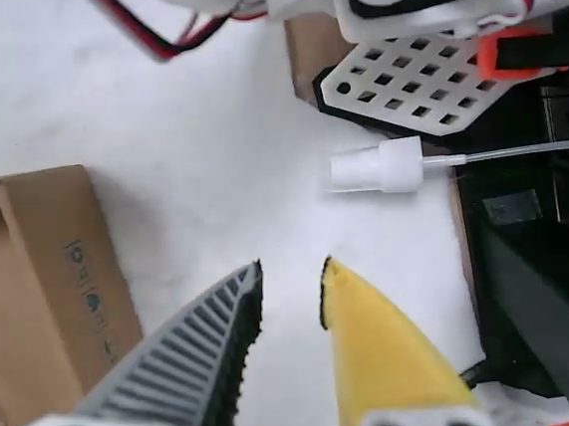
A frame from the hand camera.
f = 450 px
What's the distance to the thin tube near (520,151) from the camera position? Round it. 18 cm
What's the distance to the point at (430,93) from the camera position? Round it. 18 cm
What's the distance to the point at (384,51) from the camera position? Round it. 18 cm
